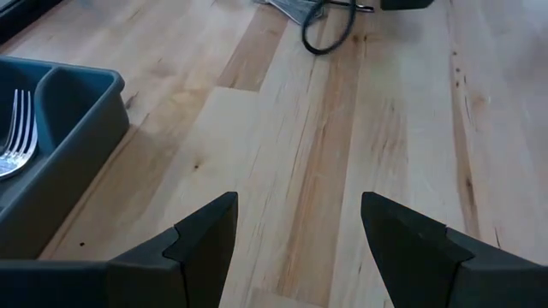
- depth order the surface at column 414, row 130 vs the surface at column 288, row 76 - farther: the surface at column 288, row 76
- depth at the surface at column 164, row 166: 21 cm
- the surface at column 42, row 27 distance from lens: 34 cm
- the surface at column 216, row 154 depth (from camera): 22 cm
